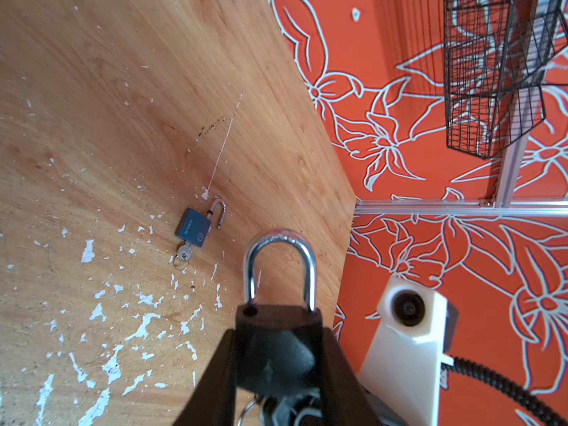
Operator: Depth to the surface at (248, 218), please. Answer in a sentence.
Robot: Looking through the camera, the surface at (248, 218) is about 39.4 cm away.
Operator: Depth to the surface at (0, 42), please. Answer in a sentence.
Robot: Looking through the camera, the surface at (0, 42) is about 16.6 cm away.
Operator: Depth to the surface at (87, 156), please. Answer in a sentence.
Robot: Looking through the camera, the surface at (87, 156) is about 21.2 cm away.
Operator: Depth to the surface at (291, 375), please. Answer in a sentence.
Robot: Looking through the camera, the surface at (291, 375) is about 8.6 cm away.
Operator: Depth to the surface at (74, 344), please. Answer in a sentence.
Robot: Looking through the camera, the surface at (74, 344) is about 20.8 cm away.
